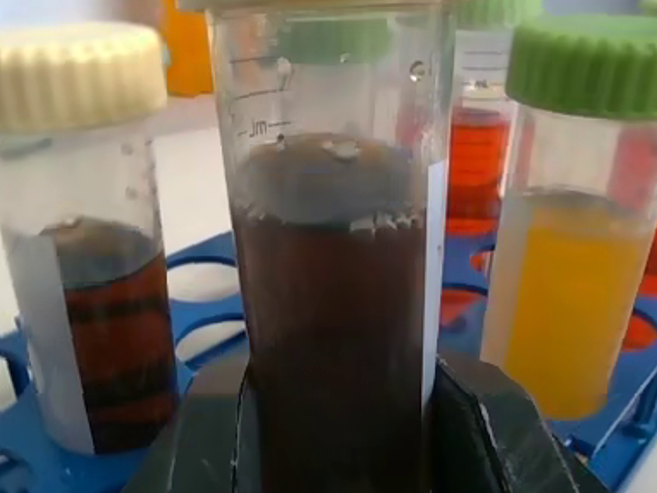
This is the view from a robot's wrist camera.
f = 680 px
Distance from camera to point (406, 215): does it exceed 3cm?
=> Yes
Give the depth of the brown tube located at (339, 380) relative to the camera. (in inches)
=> 3.1in
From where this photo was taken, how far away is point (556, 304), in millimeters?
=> 136mm
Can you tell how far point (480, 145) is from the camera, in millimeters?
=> 219mm
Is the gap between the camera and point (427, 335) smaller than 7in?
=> Yes
